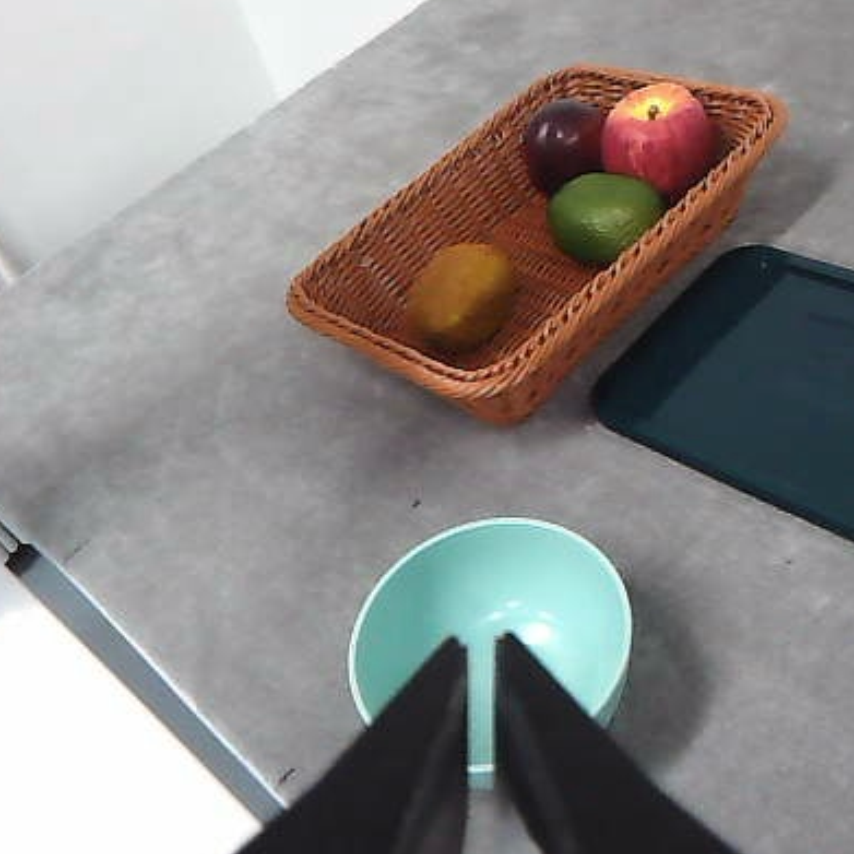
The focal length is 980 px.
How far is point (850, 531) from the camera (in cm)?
45.3
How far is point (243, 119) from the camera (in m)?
1.605
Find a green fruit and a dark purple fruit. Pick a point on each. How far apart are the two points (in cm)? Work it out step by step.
Green fruit: at (608, 215), depth ≈ 57.9 cm
Dark purple fruit: at (564, 140), depth ≈ 63.1 cm
Difference across the image ≈ 6.3 cm
Depth difference = 63.1 - 57.9 = 5.2 cm
Total distance = √(difference across the image² + depth difference²) = √(6.3² + 5.2²) = 8.2 cm
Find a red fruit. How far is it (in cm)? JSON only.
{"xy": [660, 136], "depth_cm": 58.7}
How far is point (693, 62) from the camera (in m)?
0.781
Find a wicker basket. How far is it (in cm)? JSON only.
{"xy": [392, 293], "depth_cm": 64.4}
